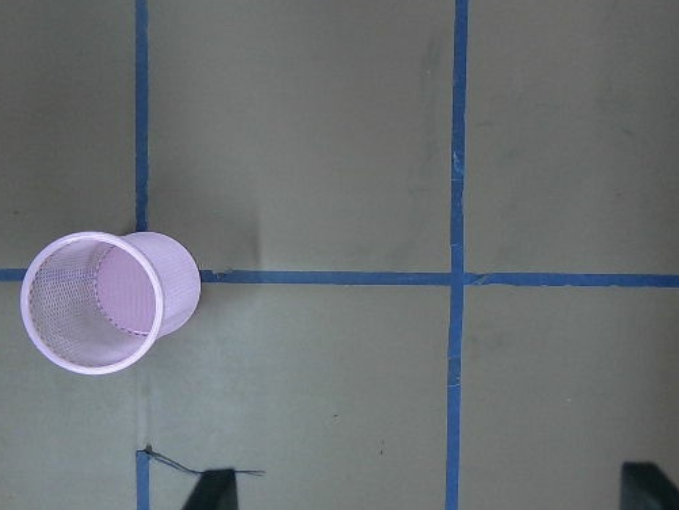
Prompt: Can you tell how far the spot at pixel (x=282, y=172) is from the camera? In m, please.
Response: Depth: 0.49m.

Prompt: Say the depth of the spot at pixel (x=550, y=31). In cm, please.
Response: Its depth is about 47cm.

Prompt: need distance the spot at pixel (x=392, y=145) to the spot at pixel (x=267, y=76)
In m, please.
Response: About 0.11m.

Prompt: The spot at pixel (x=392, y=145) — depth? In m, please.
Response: The depth is 0.48m.

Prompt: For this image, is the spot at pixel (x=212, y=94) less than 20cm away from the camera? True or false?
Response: false

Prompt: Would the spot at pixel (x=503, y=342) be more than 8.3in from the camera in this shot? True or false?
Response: true

